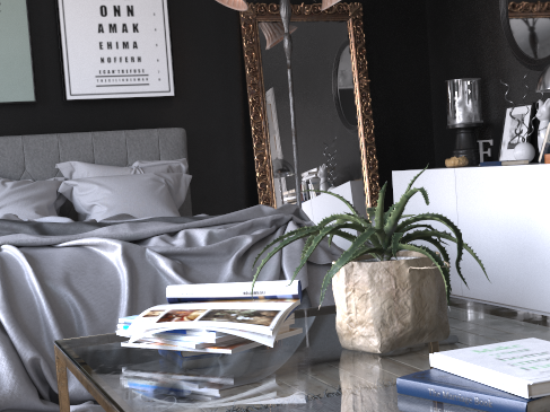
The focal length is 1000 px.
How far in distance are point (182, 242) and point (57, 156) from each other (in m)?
2.45

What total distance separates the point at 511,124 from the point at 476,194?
2.95 ft

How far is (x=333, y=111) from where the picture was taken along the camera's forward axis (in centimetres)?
764

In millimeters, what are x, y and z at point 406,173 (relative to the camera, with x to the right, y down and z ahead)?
(935, -233, 7111)

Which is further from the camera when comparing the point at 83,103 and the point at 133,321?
the point at 83,103

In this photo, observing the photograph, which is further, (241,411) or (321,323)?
(321,323)

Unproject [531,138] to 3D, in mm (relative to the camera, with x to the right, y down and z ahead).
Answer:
(1744, -461, 6743)

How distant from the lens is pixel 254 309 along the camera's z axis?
2.18 m

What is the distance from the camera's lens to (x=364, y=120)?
25.2 ft

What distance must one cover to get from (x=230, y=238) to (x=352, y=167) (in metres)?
3.11

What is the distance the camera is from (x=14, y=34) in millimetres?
6903

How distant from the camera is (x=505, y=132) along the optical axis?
693 cm

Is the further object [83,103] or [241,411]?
[83,103]

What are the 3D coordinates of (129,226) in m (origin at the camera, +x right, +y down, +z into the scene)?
(-0.71, 0.10, 4.94)

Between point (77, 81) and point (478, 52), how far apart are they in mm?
2877

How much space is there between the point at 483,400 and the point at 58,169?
567 centimetres

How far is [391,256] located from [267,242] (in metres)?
2.67

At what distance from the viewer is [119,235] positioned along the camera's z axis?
15.6ft

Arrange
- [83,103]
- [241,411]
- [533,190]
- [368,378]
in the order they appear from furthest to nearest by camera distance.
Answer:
[83,103], [533,190], [368,378], [241,411]

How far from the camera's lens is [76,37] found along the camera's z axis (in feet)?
23.1

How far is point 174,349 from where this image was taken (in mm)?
2152

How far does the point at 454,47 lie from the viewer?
25.0ft

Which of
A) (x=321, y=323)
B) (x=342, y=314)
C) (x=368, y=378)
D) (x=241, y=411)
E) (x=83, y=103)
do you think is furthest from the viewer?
(x=83, y=103)
